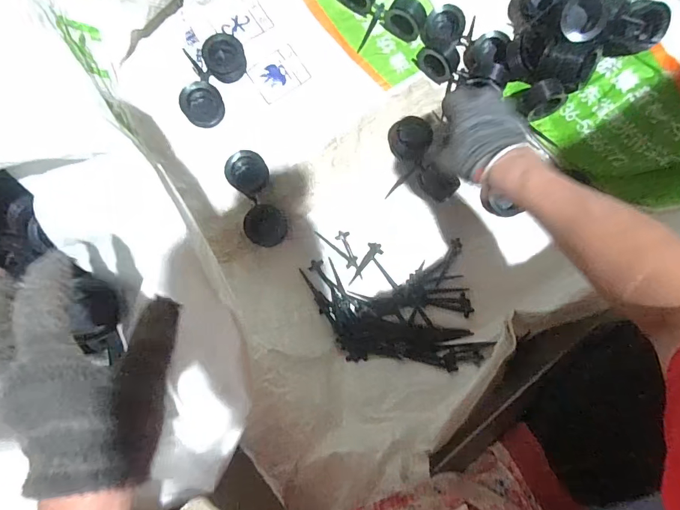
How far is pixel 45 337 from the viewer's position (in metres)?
0.231

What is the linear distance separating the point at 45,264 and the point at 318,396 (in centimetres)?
32.9

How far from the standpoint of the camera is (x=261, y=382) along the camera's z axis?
0.452 m

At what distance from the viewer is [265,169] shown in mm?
614

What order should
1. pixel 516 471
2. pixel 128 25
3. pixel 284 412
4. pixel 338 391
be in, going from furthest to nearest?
pixel 128 25, pixel 338 391, pixel 284 412, pixel 516 471

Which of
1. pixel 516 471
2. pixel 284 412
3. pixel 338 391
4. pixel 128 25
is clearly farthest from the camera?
pixel 128 25

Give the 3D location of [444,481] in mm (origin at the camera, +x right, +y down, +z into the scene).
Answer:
(107, 232, 408)

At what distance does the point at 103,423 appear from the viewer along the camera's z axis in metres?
0.222

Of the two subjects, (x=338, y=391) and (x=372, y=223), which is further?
(x=372, y=223)

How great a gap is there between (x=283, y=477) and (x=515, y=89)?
0.625 meters

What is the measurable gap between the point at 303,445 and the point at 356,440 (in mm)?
63

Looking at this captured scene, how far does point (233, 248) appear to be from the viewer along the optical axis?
604 mm

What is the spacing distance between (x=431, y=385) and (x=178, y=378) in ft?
1.015

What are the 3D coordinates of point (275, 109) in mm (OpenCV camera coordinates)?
(-96, -221, 637)

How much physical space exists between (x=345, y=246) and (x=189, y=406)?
0.303 meters

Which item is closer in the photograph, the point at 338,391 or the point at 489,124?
the point at 489,124

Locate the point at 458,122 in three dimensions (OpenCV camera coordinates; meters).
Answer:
(0.127, -0.141, 0.432)

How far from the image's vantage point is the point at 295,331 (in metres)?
0.556

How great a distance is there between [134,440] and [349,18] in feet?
2.093

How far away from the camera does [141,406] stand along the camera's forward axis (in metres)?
0.236

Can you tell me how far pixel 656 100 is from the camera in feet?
1.724

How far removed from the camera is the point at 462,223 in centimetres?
59.9

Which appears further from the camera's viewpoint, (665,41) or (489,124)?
(665,41)
